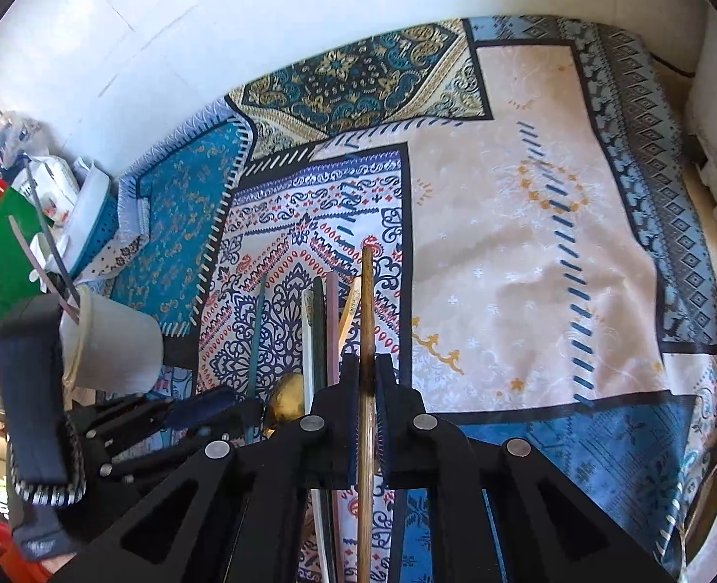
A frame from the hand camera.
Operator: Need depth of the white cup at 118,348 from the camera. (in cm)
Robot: 19.1 centimetres.
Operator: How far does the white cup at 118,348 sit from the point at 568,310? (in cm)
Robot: 32.7 centimetres.
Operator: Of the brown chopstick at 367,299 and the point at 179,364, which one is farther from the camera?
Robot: The point at 179,364.
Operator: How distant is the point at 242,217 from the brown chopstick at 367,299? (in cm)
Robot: 17.6 centimetres.
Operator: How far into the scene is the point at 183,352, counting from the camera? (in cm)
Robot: 22.9 centimetres.
